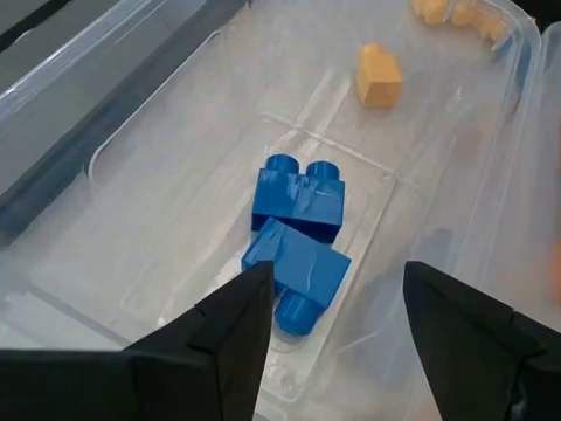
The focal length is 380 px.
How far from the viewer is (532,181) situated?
0.34 metres

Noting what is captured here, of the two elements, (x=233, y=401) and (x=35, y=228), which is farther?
(x=35, y=228)

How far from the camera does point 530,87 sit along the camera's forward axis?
0.19 metres

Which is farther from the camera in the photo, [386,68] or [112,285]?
[386,68]

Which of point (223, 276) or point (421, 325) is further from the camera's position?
point (223, 276)

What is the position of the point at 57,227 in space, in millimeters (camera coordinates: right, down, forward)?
(-165, 13, 285)

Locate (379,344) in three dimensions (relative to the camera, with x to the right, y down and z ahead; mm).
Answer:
(70, 95, 263)

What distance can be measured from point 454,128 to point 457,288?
32.6cm

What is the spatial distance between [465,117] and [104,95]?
0.34 m

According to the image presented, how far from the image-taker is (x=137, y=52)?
14.60 inches

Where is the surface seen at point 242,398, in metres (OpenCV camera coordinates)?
(-0.008, 0.038, 0.076)

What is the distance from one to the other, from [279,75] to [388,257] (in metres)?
0.21

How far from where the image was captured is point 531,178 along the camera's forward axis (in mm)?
343

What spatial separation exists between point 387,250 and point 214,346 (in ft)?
0.84

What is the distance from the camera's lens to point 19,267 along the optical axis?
0.884 feet

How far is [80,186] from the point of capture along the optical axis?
0.994 ft

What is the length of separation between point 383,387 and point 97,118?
1.007 feet

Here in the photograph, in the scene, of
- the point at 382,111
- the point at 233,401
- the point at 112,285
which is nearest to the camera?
the point at 233,401

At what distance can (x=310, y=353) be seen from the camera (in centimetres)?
25.7

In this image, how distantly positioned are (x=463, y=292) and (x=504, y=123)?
0.459ft

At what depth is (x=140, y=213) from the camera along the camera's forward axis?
0.30 m

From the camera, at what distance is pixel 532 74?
0.19m

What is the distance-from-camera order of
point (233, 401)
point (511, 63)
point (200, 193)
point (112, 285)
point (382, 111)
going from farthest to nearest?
point (382, 111) → point (200, 193) → point (112, 285) → point (511, 63) → point (233, 401)
